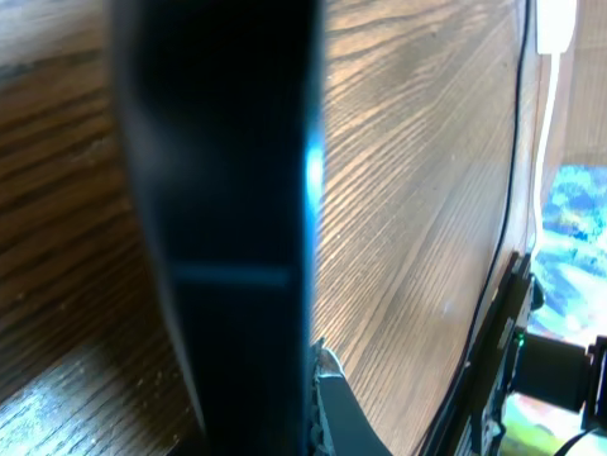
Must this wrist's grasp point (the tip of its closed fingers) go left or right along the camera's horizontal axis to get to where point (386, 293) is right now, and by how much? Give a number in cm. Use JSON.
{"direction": "right", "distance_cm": 5.5}

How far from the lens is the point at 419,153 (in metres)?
0.242

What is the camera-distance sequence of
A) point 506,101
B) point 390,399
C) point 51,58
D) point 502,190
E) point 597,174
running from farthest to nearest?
point 597,174, point 502,190, point 506,101, point 390,399, point 51,58

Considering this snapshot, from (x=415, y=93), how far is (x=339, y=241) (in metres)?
0.099

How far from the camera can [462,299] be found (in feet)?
1.215

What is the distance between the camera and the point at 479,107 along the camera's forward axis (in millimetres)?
324

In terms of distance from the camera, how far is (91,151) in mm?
88

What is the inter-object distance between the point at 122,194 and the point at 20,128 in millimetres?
26

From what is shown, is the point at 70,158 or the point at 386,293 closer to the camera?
the point at 70,158

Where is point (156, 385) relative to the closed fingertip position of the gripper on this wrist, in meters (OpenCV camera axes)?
(-0.032, 0.010, 0.017)

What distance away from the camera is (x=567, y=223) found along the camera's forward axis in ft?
3.080

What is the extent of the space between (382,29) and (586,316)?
1066mm

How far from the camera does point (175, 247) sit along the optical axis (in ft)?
0.313

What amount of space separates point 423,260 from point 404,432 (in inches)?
4.96

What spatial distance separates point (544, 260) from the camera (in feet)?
3.285

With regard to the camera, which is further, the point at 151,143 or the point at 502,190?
the point at 502,190

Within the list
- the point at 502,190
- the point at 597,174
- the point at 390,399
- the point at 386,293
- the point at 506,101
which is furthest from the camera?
the point at 597,174

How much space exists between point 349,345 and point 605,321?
1.033 m

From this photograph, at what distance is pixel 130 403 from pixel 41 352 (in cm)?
3.1

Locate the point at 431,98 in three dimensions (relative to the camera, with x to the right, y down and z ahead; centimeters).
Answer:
(7.3, -7.5, 24.5)

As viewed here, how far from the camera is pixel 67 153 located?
0.083 meters

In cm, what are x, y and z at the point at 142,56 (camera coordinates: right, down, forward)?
(-3.6, -3.8, 8.8)

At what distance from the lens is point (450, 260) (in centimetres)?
32.4

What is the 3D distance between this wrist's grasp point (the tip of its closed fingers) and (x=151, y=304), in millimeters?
36

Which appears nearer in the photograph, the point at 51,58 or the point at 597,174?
the point at 51,58

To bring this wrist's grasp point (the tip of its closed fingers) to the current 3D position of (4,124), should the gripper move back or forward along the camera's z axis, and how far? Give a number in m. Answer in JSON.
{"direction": "back", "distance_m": 0.022}

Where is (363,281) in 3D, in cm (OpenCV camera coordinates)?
(2.9, 2.7, 20.9)
